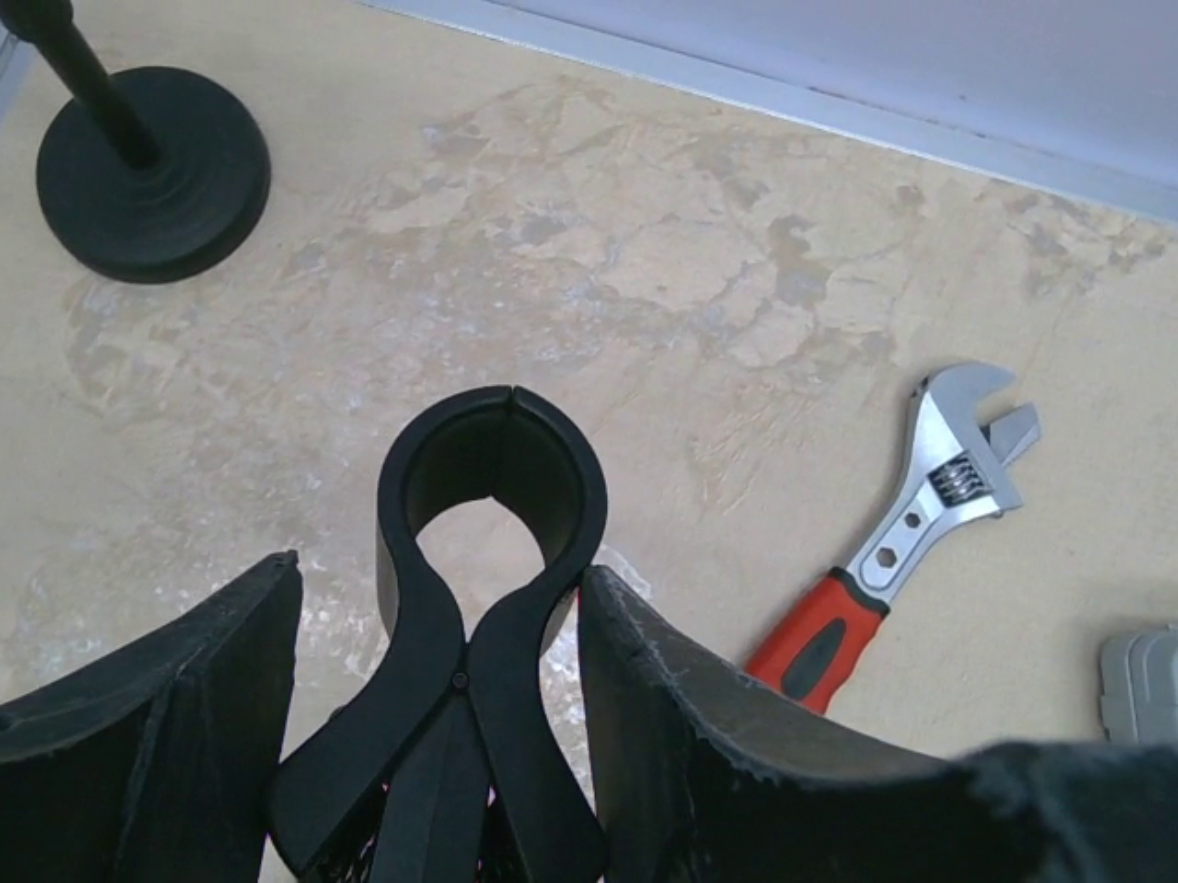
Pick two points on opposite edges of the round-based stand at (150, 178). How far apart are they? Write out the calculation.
Physical span ≈ 10.6 cm
Opposite edges: (58, 236), (250, 116)
Apparent span = √((250 - 58)² + (236 - 116)²) = 226 px
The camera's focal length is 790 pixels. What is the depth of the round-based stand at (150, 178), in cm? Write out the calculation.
Distance from the camera = focal length × physical span / apparent span = 790 × 10.6 / 226 = 37.1 cm
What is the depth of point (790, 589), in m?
0.35
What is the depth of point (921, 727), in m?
0.34
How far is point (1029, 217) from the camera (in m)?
0.39
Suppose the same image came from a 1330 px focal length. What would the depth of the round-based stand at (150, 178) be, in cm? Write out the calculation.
Distance from the camera = focal length × physical span / apparent span = 1330 × 10.6 / 226 = 62.4 cm
